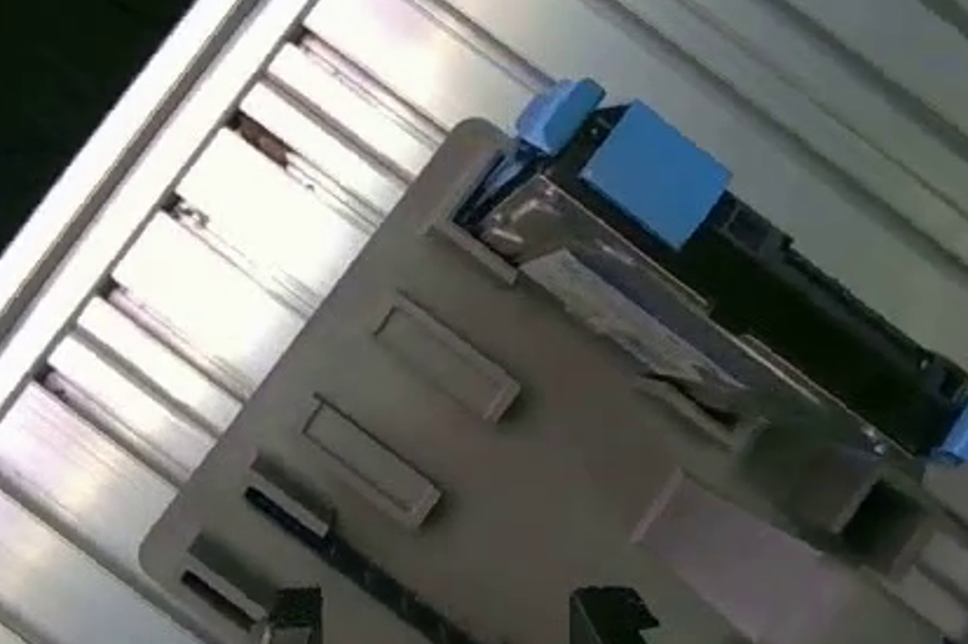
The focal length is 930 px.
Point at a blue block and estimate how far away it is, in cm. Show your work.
Location: (648, 167)
Edge pixels: (607, 137), (707, 215)
Size in pixels = sqrt((707 - 607)**2 + (215 - 137)**2) = 127 px
Actual size ~ 2.6 cm
Distance from the camera = focal length * actual size / size in pixels = 930 * 2.6 / 127 = 19.0 cm
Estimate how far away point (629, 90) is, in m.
0.35
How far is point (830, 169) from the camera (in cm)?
35.4
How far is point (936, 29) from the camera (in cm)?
35.5
